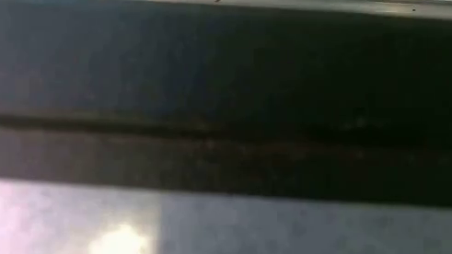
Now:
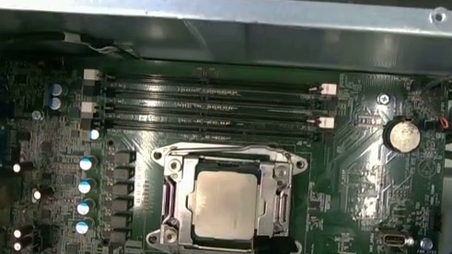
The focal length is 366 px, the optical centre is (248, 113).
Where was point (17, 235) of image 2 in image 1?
out of view
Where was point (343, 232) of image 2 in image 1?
out of view
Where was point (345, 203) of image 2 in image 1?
out of view
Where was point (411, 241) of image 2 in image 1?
out of view
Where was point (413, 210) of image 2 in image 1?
out of view
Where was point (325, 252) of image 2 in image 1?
out of view
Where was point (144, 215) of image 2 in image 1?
out of view
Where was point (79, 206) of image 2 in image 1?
out of view
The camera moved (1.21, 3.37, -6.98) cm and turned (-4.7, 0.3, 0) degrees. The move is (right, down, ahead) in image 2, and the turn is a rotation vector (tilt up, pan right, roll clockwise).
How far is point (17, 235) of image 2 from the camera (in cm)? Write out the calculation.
Match in image 1: out of view, so can't triangulate
Depth: about 23.3 cm
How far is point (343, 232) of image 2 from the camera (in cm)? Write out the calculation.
Match in image 1: out of view, so can't triangulate
Depth: about 24.5 cm
